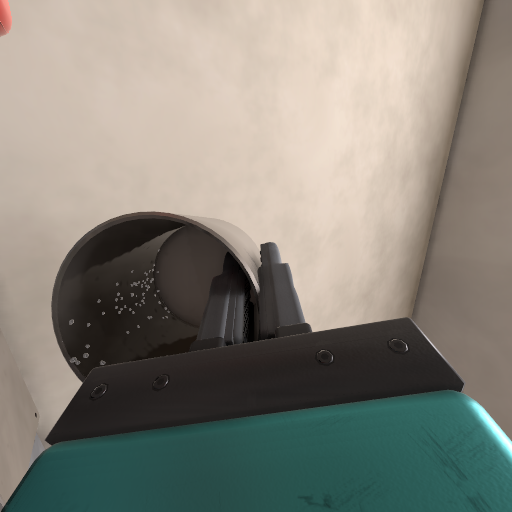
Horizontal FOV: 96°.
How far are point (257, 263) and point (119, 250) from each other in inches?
3.37

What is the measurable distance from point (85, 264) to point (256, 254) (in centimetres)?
9.8

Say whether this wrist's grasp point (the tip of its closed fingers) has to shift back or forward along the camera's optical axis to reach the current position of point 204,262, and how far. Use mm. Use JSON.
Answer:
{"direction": "forward", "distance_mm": 50}

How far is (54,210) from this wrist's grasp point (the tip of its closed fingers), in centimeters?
40.9

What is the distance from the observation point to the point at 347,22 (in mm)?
635

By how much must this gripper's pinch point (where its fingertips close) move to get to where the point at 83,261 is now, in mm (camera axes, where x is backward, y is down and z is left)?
(37, -3, 87)

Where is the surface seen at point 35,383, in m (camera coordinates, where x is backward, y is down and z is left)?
(-0.424, 0.236, 0.408)

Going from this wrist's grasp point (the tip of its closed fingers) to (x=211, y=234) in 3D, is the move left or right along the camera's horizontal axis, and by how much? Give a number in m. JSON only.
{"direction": "left", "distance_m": 0.019}

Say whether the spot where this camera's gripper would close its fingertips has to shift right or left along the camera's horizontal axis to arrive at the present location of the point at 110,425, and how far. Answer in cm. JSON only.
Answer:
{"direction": "left", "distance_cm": 3.3}

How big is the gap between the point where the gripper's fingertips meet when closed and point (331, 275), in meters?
0.82

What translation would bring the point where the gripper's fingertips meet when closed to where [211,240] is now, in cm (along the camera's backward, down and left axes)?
(-4.7, -1.9, 3.8)

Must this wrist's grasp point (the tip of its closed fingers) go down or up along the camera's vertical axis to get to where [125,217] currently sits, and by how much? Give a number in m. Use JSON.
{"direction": "up", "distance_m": 0.023}

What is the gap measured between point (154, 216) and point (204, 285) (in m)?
0.11

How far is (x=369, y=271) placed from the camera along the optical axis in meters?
1.10

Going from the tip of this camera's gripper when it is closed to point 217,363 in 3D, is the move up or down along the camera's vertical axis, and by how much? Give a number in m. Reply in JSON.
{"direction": "down", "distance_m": 0.024}

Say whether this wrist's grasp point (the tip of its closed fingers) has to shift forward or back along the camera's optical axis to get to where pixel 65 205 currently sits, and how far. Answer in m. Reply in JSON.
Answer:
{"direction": "forward", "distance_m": 0.231}

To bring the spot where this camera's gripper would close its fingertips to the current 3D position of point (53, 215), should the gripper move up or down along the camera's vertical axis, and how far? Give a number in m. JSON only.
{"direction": "up", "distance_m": 0.072}

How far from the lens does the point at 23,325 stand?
1.288 ft

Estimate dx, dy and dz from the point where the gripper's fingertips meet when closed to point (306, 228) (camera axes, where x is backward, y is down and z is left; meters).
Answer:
(-0.600, -0.096, -0.167)

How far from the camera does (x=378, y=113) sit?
32.37 inches
